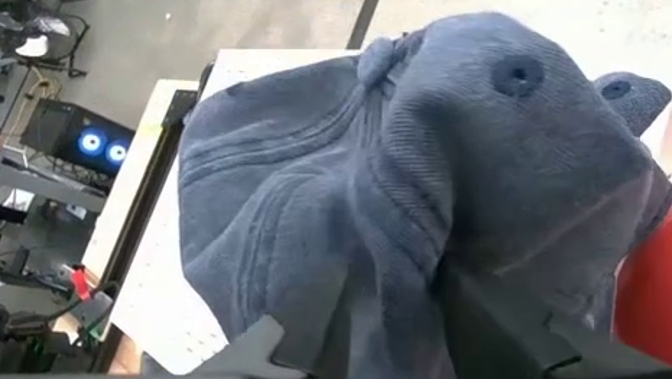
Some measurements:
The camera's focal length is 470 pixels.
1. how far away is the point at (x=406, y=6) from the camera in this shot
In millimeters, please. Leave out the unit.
1762
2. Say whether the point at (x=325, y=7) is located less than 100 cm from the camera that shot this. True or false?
false
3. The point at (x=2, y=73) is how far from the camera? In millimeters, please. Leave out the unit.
4491
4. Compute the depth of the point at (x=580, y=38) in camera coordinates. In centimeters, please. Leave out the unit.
130.6
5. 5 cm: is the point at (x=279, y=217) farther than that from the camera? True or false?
true
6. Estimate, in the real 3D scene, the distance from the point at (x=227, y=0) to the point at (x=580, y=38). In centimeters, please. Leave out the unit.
191.1
